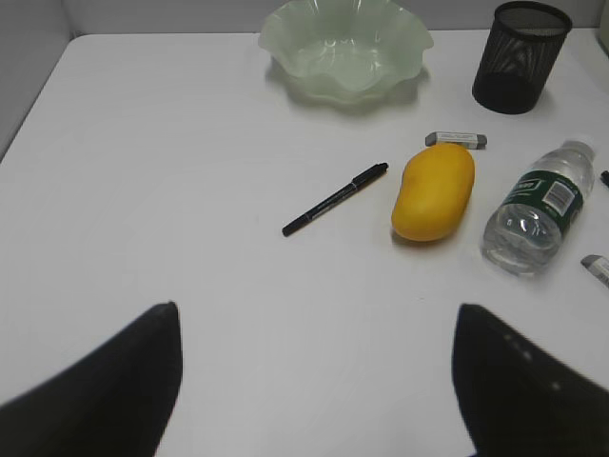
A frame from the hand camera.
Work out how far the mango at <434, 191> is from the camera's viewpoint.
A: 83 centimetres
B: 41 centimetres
B
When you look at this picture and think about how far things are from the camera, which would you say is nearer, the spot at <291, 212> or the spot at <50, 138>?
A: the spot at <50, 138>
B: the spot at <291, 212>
B
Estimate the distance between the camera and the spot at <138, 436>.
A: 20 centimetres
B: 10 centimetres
B
